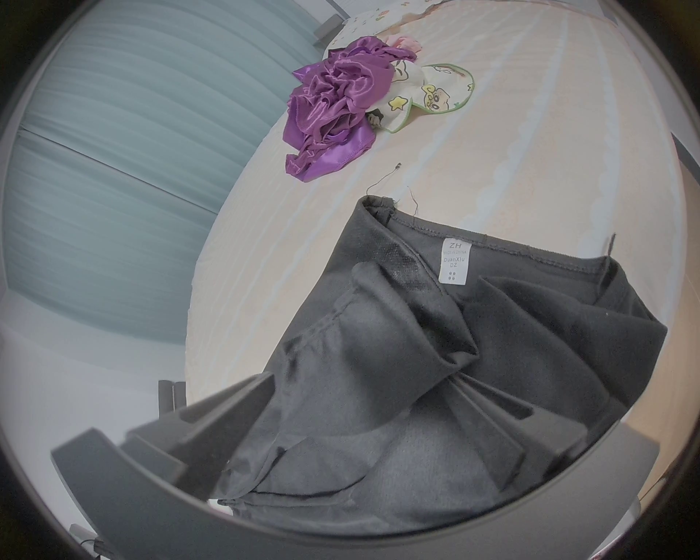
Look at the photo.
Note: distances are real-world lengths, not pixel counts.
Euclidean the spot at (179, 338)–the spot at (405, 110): 2649 millimeters
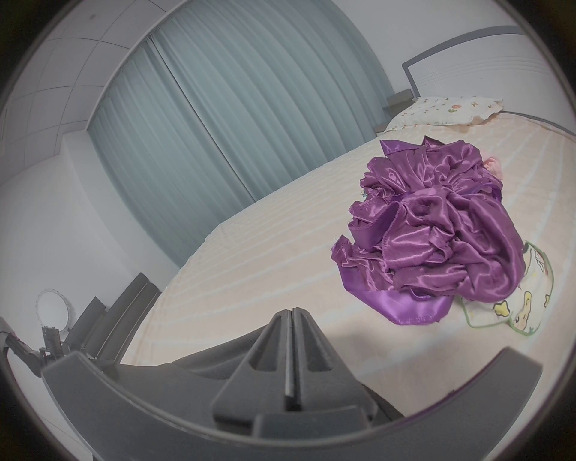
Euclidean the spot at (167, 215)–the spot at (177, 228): 212 millimeters
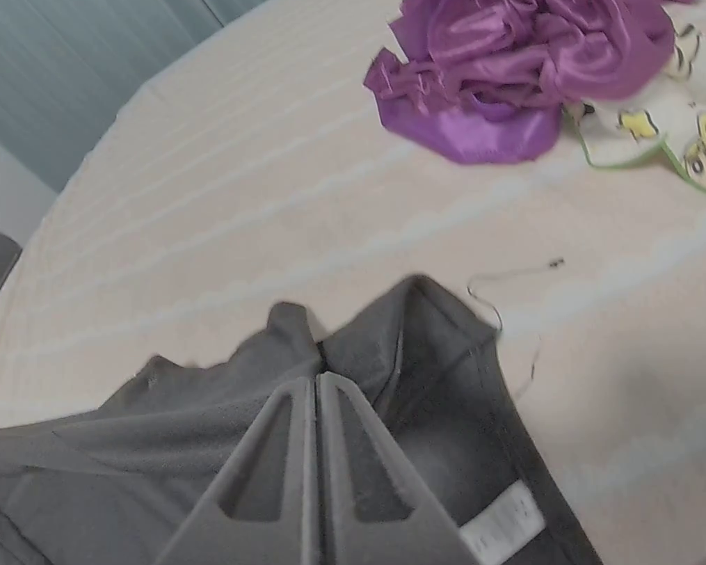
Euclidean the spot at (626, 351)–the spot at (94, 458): 317 millimeters
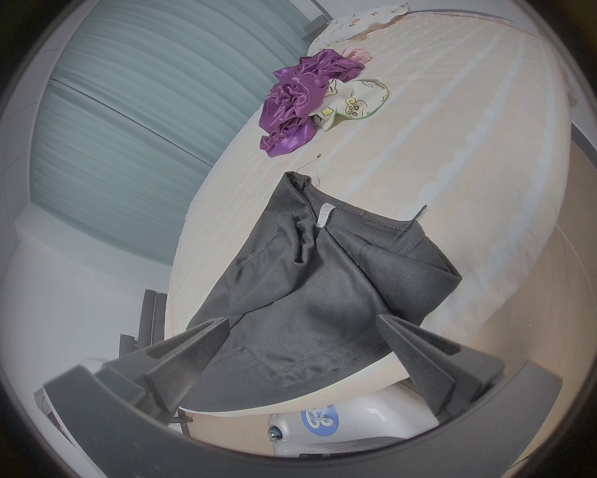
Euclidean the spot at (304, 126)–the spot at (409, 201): 252 millimeters
